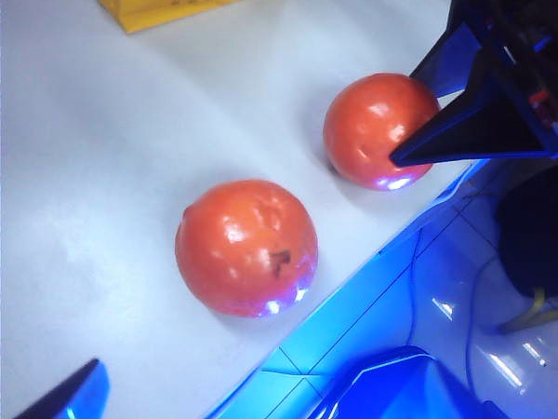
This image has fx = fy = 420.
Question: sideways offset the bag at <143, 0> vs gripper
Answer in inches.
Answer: left: 4.2 in

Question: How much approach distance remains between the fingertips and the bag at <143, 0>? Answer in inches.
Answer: 10.2 in

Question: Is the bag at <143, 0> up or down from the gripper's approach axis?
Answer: up

